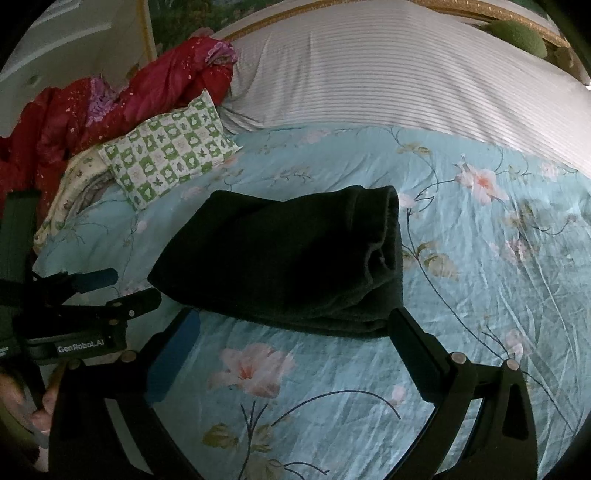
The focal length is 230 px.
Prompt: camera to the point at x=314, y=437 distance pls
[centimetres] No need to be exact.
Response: 11 centimetres

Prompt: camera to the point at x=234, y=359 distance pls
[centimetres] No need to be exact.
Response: 17 centimetres

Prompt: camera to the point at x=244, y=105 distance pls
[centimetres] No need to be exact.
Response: 60 centimetres

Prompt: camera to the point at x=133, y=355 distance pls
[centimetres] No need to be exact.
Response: 6 centimetres

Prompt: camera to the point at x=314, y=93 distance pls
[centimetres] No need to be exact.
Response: 48 centimetres

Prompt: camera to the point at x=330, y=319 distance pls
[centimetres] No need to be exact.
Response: 17 centimetres

